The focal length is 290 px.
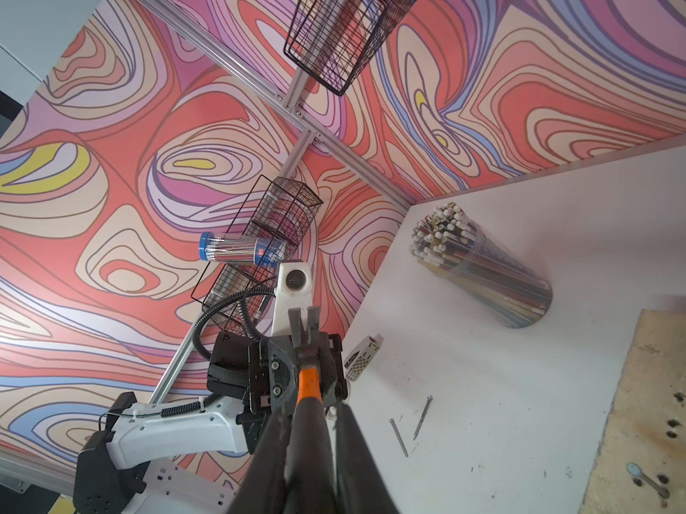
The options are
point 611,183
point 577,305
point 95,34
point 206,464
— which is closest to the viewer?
point 577,305

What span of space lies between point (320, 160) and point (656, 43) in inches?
24.49

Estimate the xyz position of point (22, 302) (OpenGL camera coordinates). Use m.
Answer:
(-0.679, -0.090, -0.545)

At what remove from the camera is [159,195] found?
64.5 cm

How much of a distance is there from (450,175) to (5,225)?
98.5 centimetres

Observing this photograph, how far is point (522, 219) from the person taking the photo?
1.728ft

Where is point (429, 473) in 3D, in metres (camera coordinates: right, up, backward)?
(0.123, -0.291, -0.429)

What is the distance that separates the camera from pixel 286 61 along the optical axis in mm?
623

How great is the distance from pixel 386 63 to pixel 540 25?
0.779ft

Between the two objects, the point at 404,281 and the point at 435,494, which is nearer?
the point at 435,494

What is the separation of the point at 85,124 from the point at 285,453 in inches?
32.09

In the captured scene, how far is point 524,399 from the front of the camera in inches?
15.09

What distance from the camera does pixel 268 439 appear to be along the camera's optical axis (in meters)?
0.070

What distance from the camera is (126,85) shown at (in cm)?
60.8

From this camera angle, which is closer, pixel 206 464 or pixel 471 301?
pixel 471 301

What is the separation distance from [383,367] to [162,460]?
0.425 m

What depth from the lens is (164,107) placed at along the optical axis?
64.1 cm

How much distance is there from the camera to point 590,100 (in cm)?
44.3

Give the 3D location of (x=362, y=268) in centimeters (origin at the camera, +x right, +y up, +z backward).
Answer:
(5.3, -3.3, -88.4)

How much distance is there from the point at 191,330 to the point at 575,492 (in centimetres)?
70.3

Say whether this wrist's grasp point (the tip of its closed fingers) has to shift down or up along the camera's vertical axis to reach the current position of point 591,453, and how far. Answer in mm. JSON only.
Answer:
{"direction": "down", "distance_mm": 131}

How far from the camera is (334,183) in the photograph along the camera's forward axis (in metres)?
0.842

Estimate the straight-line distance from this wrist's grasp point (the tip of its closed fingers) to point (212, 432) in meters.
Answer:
0.363

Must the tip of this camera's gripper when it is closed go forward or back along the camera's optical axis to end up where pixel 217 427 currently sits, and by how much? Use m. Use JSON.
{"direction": "forward", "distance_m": 0.274}

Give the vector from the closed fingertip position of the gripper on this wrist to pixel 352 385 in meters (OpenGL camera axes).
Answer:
(0.027, -0.233, -0.594)

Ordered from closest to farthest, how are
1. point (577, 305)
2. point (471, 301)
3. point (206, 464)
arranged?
1. point (577, 305)
2. point (471, 301)
3. point (206, 464)

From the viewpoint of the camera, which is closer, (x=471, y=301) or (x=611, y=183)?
(x=611, y=183)
